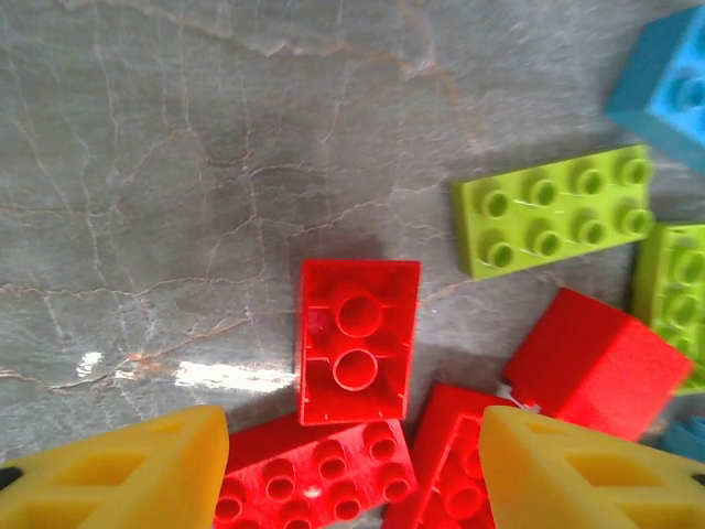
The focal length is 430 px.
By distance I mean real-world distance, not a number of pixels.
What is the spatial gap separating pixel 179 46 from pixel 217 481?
4.24 inches

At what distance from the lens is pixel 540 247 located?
13.9cm

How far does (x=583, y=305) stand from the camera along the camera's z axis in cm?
14.3

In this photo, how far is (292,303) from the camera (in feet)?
0.451

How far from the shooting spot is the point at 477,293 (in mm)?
149

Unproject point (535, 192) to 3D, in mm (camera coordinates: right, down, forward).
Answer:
(57, -22, 130)

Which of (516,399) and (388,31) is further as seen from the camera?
(516,399)

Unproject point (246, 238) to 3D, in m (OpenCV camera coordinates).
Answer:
(-0.030, -0.008, 0.130)

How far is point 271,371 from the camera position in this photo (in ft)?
0.465

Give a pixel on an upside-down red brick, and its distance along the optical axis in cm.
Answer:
[357, 342], 12.4 cm

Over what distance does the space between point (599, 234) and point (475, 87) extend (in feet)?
0.202

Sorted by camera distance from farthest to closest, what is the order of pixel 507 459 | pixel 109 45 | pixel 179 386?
1. pixel 179 386
2. pixel 109 45
3. pixel 507 459

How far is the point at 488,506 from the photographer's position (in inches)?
5.72

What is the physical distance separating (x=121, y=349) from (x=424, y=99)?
4.68 inches

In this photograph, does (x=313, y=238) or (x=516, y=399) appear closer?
(x=313, y=238)

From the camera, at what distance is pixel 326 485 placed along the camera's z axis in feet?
0.442

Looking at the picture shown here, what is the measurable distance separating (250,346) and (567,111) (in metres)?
0.128

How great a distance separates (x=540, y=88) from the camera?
13.6cm
